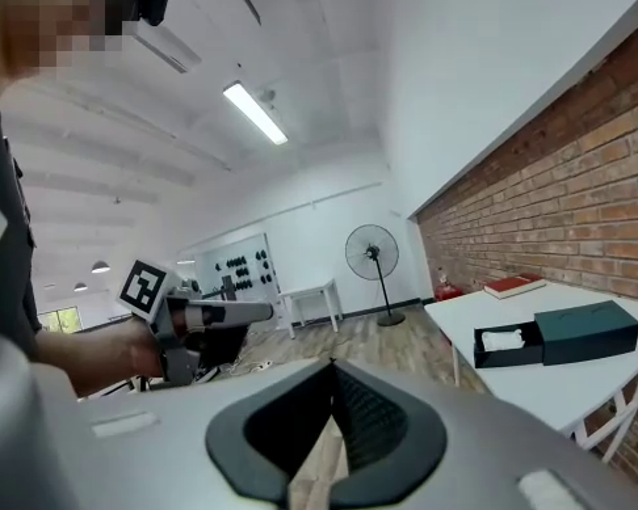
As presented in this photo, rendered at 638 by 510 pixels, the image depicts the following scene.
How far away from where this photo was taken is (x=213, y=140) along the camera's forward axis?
9.472 feet

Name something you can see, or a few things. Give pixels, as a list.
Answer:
- box (584, 327)

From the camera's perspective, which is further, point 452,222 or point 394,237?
point 394,237

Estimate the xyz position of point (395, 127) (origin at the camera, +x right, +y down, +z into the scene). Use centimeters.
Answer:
(87.7, -151.6, 201.4)

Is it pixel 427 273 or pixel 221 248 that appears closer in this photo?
pixel 427 273

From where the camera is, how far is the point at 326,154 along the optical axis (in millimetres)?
3304

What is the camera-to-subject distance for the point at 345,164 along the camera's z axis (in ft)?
10.58

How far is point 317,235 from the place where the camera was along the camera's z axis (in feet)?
11.19

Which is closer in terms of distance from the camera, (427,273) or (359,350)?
(359,350)

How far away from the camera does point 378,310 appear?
3171mm

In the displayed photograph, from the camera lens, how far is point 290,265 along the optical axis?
357.3 cm

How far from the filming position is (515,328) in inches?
14.41

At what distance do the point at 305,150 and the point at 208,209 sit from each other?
2454 millimetres

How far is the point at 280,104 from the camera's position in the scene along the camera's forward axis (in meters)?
2.28

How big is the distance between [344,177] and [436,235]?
1.83 metres

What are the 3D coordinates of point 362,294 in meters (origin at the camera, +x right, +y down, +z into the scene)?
(0.739, 0.665, 3.236)

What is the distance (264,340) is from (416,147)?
3493 mm

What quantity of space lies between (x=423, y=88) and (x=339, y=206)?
2308 millimetres
